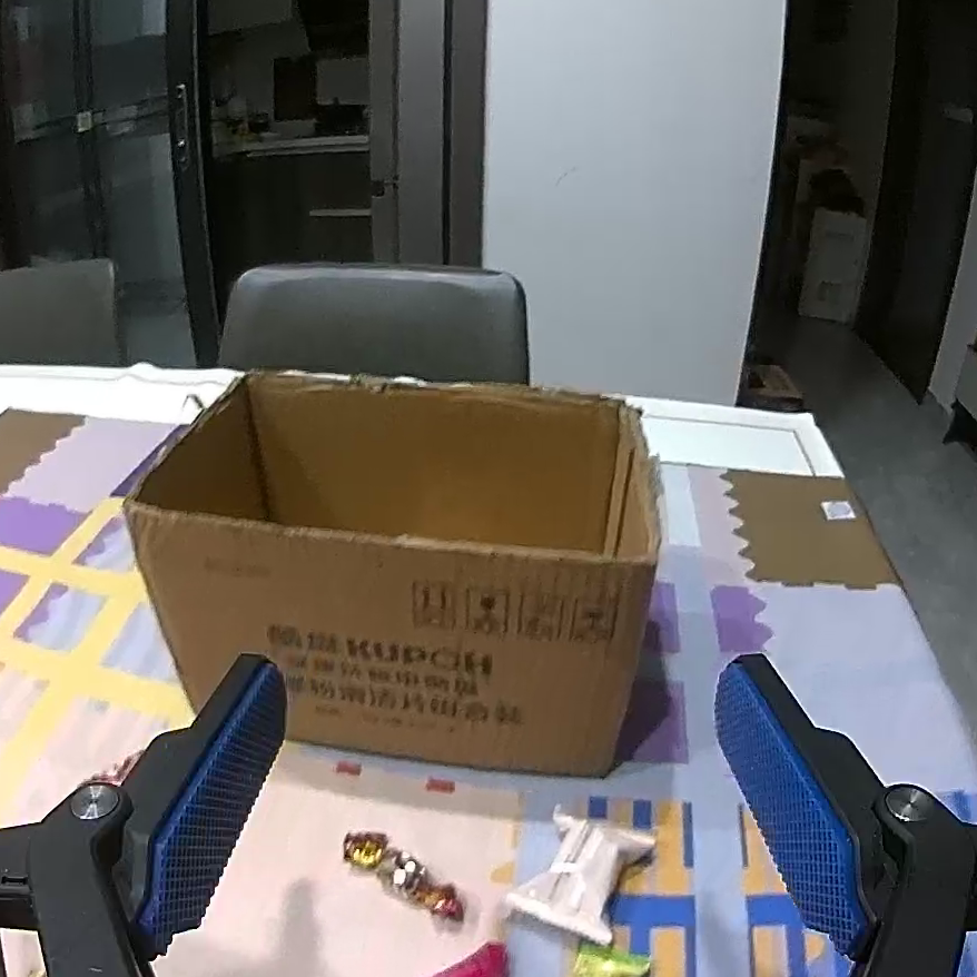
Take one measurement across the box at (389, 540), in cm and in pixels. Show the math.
True size ≈ 20.3 cm
Edge pixels: (363, 750), (410, 383)
Size in pixels = √((410 - 363)² + (750 - 383)²) = 370 px
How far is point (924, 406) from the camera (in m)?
2.479
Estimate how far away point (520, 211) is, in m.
1.361
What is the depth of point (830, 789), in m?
0.074
